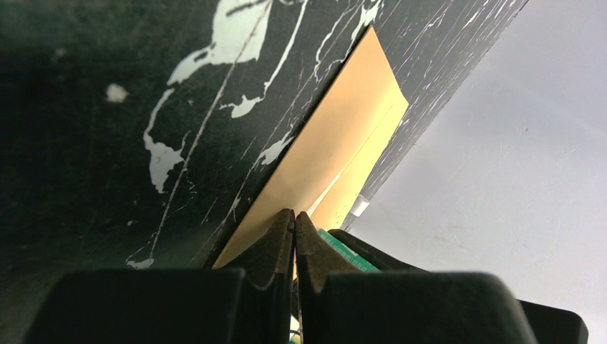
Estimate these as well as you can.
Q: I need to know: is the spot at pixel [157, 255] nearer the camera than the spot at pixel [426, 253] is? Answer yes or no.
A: Yes.
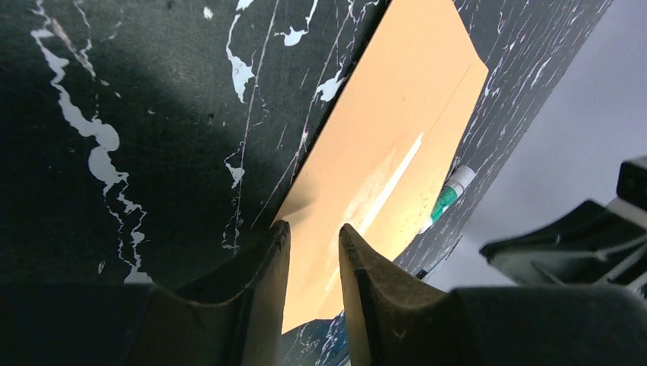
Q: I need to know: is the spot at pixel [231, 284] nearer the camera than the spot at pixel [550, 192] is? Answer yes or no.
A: Yes.
